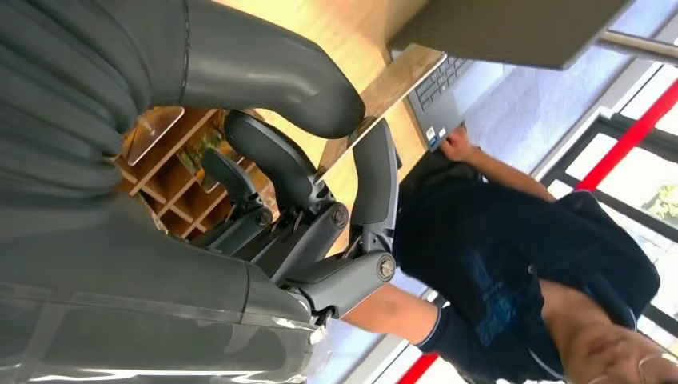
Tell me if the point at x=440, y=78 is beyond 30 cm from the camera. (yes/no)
yes
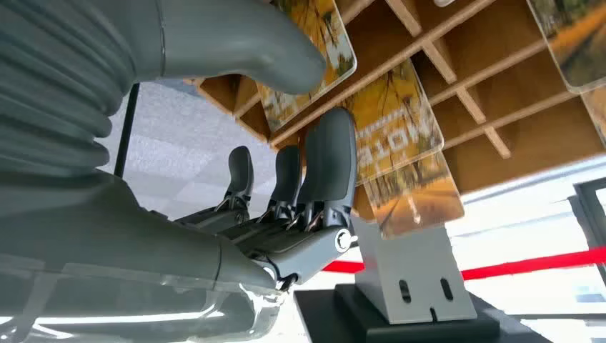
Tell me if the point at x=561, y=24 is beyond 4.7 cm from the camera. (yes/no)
yes
